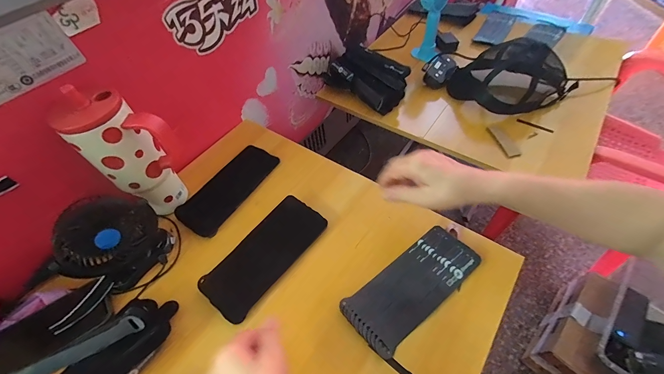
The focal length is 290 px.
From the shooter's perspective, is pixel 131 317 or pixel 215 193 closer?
pixel 131 317

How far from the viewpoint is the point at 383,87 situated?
2.227 ft

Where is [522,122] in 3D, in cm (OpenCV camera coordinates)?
(42.9, -14.4, 66.5)

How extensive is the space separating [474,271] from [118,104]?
0.55 m

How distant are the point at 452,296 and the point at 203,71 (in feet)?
2.08

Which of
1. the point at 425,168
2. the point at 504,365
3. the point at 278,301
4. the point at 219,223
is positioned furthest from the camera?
the point at 504,365

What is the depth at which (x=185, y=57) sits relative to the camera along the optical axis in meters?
0.61

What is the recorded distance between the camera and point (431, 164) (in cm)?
35.5

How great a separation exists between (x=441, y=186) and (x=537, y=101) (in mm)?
481

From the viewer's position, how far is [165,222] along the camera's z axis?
1.687 ft

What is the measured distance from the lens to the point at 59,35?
360mm

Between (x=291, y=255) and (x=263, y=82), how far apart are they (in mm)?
406

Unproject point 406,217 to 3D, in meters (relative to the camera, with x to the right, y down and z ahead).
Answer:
(0.123, 0.050, 0.485)

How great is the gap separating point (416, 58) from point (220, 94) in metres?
0.55

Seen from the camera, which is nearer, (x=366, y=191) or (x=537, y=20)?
(x=366, y=191)

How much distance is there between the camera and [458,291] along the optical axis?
41.2 centimetres

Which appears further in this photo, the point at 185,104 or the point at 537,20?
the point at 537,20

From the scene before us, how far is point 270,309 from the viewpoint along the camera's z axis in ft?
1.35

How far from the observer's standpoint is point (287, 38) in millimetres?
661

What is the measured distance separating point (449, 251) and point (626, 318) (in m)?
0.66

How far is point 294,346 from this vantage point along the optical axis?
38.5 cm

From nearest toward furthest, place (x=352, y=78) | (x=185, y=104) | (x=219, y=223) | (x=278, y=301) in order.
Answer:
(x=278, y=301)
(x=219, y=223)
(x=185, y=104)
(x=352, y=78)

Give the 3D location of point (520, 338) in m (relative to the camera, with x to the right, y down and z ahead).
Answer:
(0.557, 0.446, 0.868)
